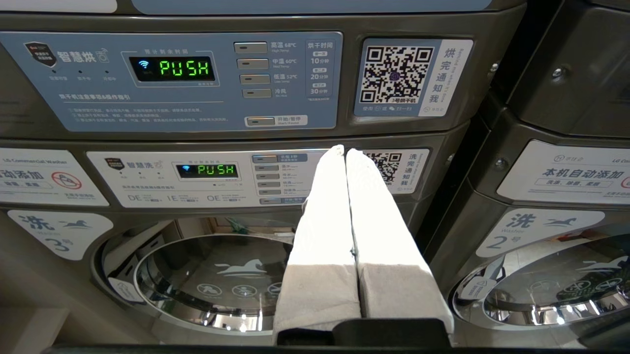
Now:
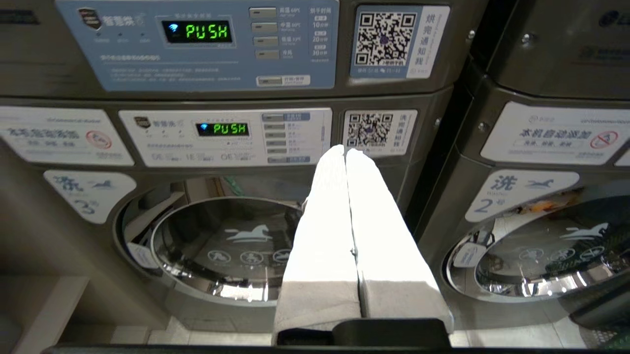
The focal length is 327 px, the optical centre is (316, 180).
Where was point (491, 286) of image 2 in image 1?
[499, 313]
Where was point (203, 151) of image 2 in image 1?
[186, 192]
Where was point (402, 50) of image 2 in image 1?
[415, 87]
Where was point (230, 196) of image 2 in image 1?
[219, 234]
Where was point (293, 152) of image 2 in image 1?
[288, 193]
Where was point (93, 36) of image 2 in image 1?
[47, 73]
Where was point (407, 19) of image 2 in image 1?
[423, 54]
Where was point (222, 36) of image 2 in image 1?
[203, 73]
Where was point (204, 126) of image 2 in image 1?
[186, 167]
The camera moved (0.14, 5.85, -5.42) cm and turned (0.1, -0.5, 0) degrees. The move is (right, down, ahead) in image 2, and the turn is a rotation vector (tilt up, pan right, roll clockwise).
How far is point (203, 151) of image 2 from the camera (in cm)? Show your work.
Same point in image 1: (186, 192)
Lens distortion: small
With the camera's turn undone = (186, 192) rotated by (-0.1, 0.5, 0) degrees = (189, 193)
Shift in y = 193 - 151 = 42 px
Pixels from centre = 193 - 180 = 13 px
Depth = (focal length * move down - pixels from centre * move ahead) / shift = (327 * 5.85 - 13 * (-5.42)) / 42 = (1912.95 - (-70.46)) / 42 = 1983.41 / 42 = 47.2 cm
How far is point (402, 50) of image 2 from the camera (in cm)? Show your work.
Same point in image 1: (415, 87)
Lens distortion: small
With the camera's turn undone = (415, 87) rotated by (-0.1, 0.5, 0) degrees = (418, 87)
Shift in y = 87 - 50 = 37 px
Pixels from centre = 87 - 180 = -93 px
Depth = (focal length * move down - pixels from centre * move ahead) / shift = (327 * 5.85 - (-93) * (-5.42)) / 37 = (1912.95 - 504.06) / 37 = 1408.89 / 37 = 38.1 cm
